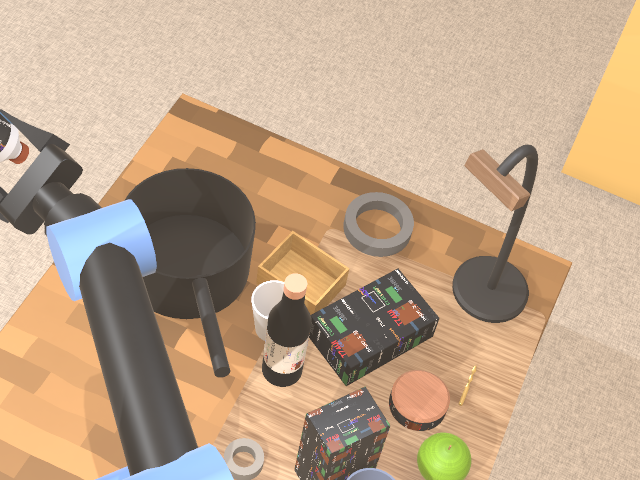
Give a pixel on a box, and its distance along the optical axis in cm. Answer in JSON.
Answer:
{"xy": [341, 438], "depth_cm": 146.4}

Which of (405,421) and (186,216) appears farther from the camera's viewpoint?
(186,216)

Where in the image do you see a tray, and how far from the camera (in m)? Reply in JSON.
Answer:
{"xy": [308, 264], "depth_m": 1.819}

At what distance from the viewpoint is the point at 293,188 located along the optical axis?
190.8cm

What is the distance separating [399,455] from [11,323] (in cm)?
59.7

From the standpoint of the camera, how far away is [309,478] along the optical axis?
61.76 inches

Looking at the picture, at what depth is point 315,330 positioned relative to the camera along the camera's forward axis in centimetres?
171.1

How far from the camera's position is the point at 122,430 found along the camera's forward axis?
3.827ft

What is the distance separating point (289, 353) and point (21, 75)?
1.663 meters

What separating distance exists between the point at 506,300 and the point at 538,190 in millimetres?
1203

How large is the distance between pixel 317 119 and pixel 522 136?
0.540m

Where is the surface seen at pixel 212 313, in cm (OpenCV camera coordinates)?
(-14.8, 10.1, 160.7)

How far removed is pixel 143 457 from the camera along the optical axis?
112.6 cm

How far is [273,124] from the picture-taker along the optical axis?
298.7 centimetres

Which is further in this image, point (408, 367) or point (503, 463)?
point (503, 463)

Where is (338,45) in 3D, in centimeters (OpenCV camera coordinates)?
(5.0, -53.0, 317.5)

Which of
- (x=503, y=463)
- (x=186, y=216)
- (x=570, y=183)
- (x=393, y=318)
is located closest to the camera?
(x=393, y=318)

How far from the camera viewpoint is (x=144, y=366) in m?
1.201

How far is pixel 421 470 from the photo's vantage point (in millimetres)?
1601
